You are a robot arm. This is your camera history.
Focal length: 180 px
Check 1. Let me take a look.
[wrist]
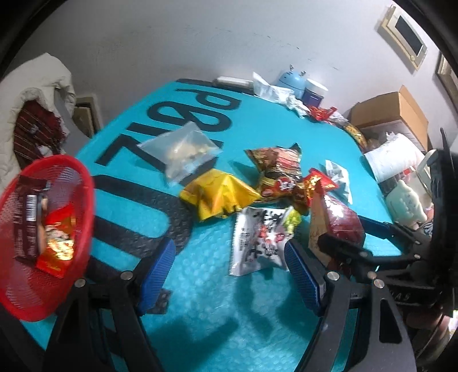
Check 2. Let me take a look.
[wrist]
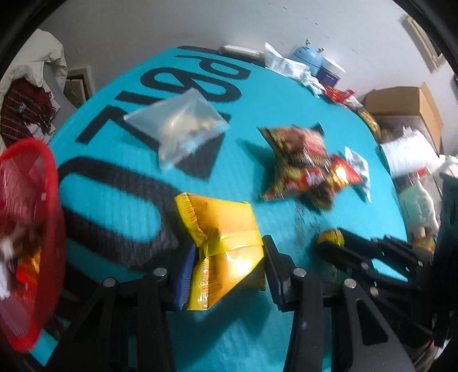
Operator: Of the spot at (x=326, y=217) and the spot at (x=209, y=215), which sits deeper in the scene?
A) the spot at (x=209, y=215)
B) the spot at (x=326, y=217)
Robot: B
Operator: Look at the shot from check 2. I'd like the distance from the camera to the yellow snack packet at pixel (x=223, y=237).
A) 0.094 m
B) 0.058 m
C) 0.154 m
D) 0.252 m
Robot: A
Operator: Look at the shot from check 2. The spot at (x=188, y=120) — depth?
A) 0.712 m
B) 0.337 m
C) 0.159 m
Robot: C
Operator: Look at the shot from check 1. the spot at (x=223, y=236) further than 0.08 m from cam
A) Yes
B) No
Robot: A
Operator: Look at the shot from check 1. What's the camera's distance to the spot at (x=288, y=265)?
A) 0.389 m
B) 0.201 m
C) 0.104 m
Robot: C
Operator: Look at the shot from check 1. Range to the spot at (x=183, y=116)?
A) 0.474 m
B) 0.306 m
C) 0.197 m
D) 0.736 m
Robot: B
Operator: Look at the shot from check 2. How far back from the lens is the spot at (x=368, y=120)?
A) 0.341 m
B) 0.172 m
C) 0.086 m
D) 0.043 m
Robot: A
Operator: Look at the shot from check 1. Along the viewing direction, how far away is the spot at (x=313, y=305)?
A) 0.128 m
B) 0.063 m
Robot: B
